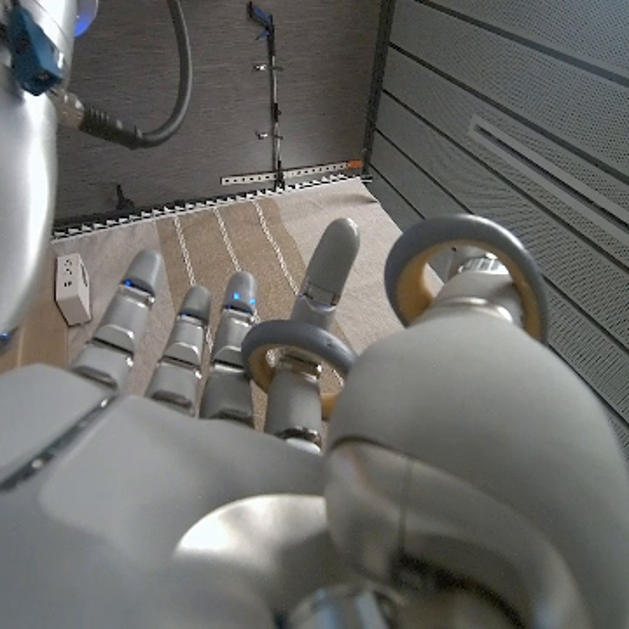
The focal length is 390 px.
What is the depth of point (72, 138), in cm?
176.5
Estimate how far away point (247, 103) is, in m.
1.98
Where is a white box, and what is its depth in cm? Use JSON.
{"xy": [70, 289], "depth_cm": 80.2}
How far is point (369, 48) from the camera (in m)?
2.05
